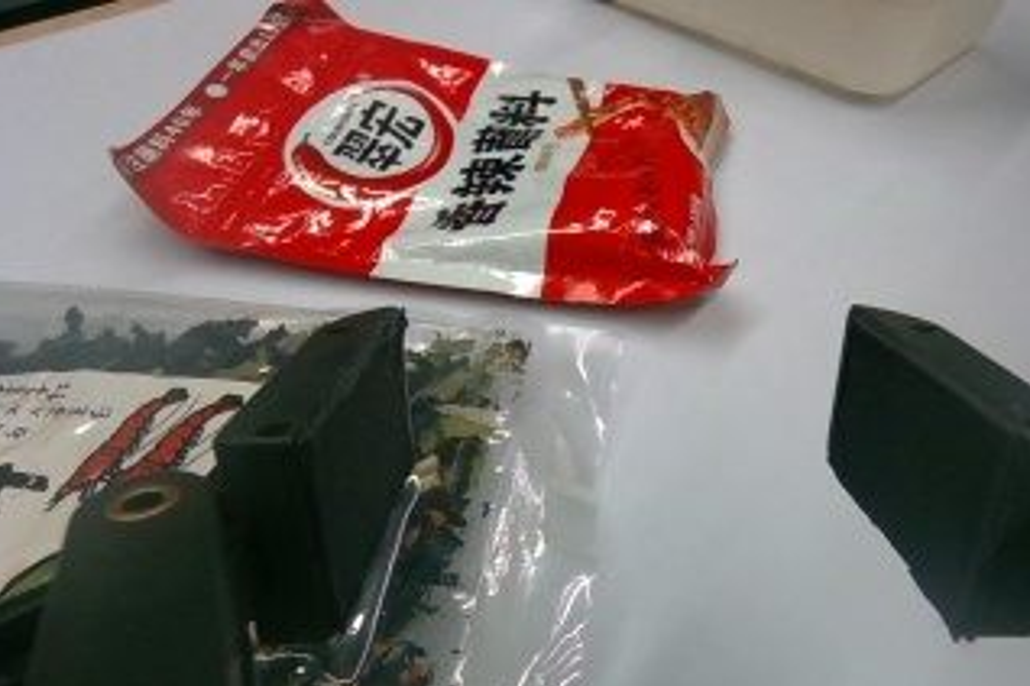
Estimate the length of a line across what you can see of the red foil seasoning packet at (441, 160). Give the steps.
Real size ≈ 20.9 cm
Edges: (180, 106), (713, 217)
Size in pixels = √((713 − 180)² + (217 − 106)²) = 544 px
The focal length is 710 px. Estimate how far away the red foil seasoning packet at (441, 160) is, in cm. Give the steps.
Distance = focal length × real size ÷ size in pixels = 710 × 20.9 ÷ 544 = 27.3 cm
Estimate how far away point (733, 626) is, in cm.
16.8
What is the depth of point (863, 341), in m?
0.100
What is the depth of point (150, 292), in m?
0.213
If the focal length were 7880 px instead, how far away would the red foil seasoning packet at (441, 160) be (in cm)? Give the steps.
Distance = focal length × real size ÷ size in pixels = 7880 × 20.9 ÷ 544 = 302.7 cm
